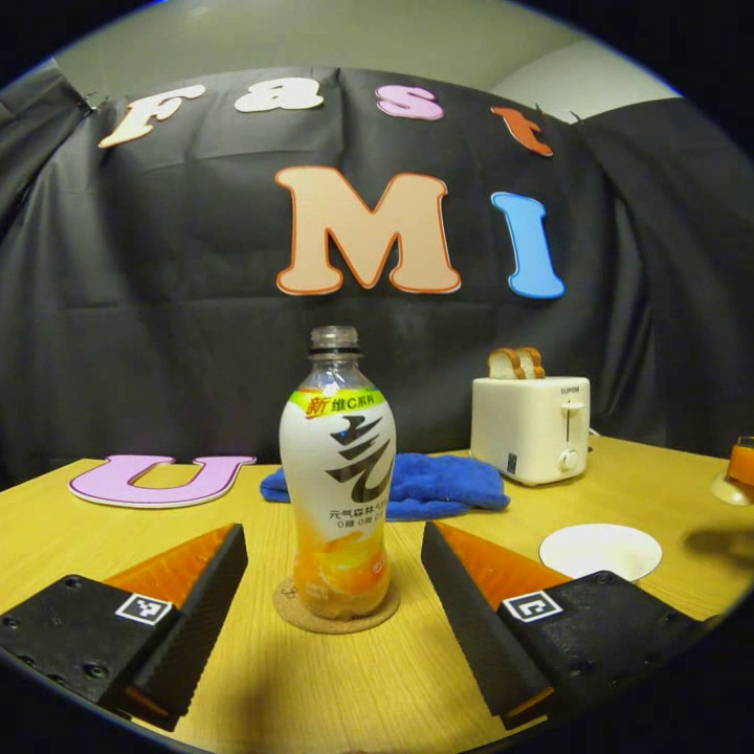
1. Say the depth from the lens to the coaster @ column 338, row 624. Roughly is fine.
17 cm
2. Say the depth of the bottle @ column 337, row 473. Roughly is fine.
15 cm
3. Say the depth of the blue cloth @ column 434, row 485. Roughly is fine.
40 cm
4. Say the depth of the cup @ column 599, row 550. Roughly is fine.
14 cm
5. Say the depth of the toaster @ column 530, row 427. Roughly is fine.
42 cm
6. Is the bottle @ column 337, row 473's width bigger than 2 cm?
yes
